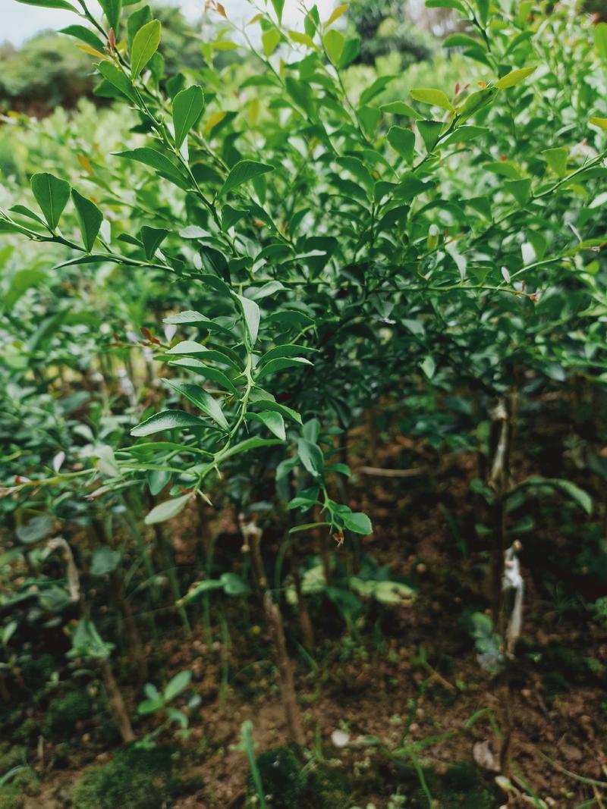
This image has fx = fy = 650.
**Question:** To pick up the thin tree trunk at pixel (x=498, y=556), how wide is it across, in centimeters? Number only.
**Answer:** 1.3

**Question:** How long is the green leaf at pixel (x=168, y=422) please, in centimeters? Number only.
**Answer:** 4.3

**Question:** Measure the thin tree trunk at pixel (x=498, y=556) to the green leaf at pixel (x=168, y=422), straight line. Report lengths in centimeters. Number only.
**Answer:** 43.4

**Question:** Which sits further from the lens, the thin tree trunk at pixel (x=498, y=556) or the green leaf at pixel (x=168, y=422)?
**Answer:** thin tree trunk

